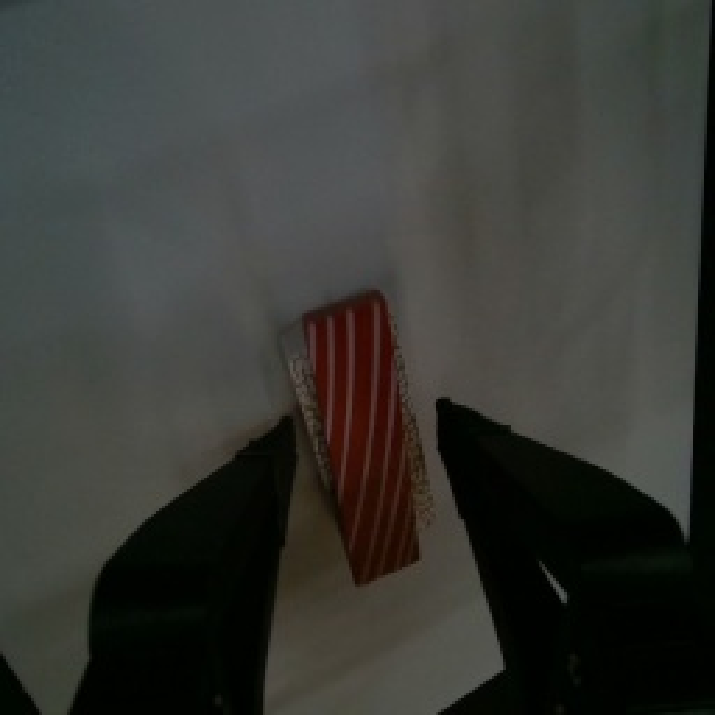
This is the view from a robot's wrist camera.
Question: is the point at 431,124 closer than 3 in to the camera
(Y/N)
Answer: N

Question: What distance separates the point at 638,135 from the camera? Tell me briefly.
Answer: The distance from the camera to the point at 638,135 is 18.4 cm.

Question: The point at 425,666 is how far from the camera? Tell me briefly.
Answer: Relative to the camera, the point at 425,666 sits at a depth of 23.2 cm.

